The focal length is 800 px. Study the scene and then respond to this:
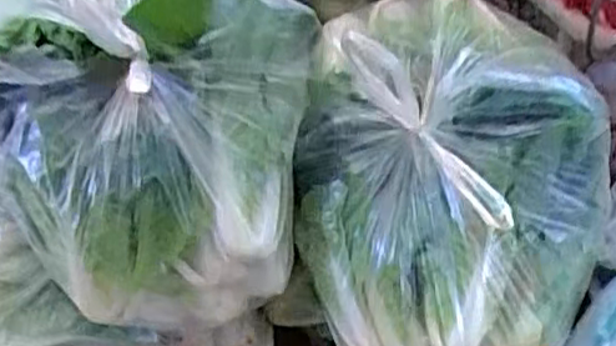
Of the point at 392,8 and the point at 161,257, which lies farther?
the point at 392,8

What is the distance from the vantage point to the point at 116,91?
2.114 ft

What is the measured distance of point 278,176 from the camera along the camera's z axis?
0.696m

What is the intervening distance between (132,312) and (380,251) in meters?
0.243

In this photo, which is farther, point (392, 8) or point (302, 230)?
point (392, 8)

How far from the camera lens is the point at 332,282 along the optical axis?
2.368ft

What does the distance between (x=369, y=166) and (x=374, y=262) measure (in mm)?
86

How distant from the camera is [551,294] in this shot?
696mm

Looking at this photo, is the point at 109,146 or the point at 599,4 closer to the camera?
the point at 109,146

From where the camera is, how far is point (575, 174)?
0.675 meters

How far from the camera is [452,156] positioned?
2.223 ft

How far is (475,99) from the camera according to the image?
667 mm

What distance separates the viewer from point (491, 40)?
760 mm

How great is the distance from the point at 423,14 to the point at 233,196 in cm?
27.0

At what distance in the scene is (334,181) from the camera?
71.9cm

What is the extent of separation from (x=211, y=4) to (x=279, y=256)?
8.94 inches

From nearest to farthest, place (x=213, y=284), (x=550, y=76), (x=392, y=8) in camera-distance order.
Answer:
(x=550, y=76) → (x=213, y=284) → (x=392, y=8)

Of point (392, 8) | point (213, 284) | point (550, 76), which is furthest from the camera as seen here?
point (392, 8)

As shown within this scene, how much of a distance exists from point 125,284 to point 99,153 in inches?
4.59

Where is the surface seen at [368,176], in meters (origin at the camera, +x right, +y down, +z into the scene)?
(0.054, 0.003, 0.710)

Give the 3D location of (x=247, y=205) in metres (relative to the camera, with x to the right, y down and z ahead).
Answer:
(-0.052, 0.028, 0.688)

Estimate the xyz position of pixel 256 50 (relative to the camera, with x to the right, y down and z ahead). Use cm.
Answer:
(-4.3, -10.3, 67.9)

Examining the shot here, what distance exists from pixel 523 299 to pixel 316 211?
0.203 metres
